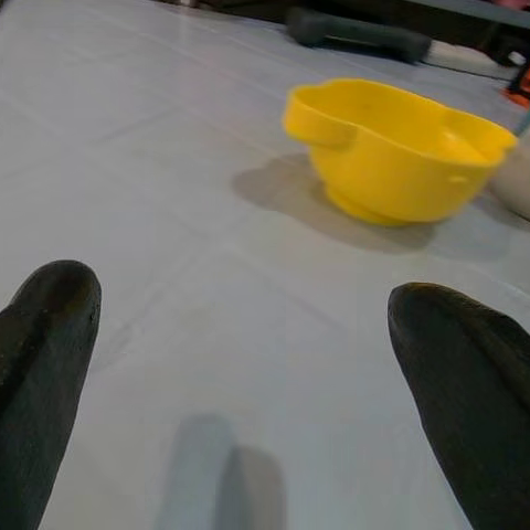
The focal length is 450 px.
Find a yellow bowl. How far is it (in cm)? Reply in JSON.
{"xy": [400, 159], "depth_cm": 22.1}
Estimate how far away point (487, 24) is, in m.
0.817
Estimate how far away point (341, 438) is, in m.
0.151
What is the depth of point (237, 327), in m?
0.178
